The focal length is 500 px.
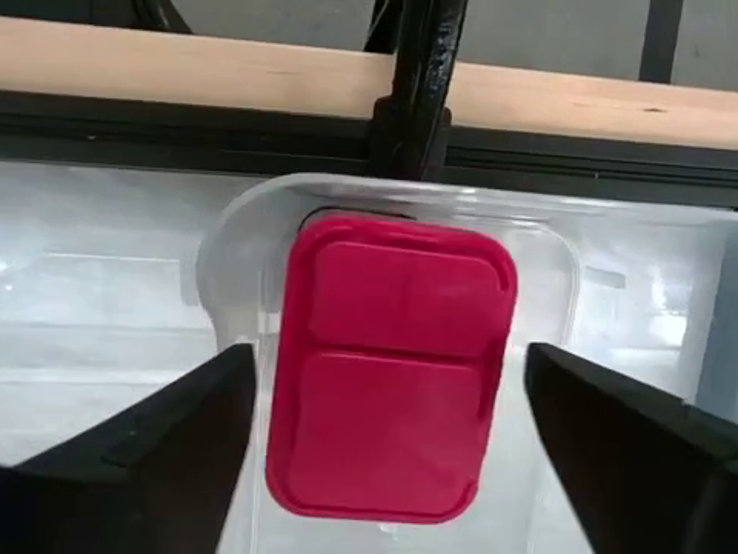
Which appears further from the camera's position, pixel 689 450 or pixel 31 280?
pixel 31 280

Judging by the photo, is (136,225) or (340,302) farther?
(136,225)

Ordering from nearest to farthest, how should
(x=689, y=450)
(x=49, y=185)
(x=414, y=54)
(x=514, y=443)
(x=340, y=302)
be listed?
(x=689, y=450) → (x=340, y=302) → (x=414, y=54) → (x=49, y=185) → (x=514, y=443)

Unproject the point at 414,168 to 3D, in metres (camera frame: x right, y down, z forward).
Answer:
(0.014, -0.033, 0.156)

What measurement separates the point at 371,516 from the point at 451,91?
0.136m

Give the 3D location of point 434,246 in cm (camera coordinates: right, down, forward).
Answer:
(1.3, -0.6, 10.3)

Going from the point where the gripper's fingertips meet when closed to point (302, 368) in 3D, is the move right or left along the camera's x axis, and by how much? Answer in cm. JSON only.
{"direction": "left", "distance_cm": 2.0}

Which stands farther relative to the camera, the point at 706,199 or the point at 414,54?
the point at 706,199

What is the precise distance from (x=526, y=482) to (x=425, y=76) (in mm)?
170

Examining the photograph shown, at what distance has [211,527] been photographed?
0.266ft

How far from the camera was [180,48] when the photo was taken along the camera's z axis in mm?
161

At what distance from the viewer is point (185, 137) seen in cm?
15.8

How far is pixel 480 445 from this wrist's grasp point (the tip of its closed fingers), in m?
0.025

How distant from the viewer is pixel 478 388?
0.352 ft

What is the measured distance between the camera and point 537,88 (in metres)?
0.181

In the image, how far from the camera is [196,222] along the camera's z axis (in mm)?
177

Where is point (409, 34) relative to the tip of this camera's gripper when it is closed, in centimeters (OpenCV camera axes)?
(0.6, -9.0, 3.7)

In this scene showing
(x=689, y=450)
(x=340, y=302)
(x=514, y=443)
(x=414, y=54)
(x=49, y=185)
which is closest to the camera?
(x=689, y=450)

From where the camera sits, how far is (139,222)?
0.571 ft

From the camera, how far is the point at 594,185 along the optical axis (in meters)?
0.178

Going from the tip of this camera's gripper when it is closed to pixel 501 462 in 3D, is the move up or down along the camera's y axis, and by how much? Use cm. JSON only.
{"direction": "down", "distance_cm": 5.9}

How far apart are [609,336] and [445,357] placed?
13.3 cm

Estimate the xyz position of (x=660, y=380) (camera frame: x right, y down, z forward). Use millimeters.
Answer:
(124, 44, 217)

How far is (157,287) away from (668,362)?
20.9 centimetres

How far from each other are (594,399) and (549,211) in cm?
12.2

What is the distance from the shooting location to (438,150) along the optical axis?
156 mm

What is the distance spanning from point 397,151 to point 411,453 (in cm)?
9.0
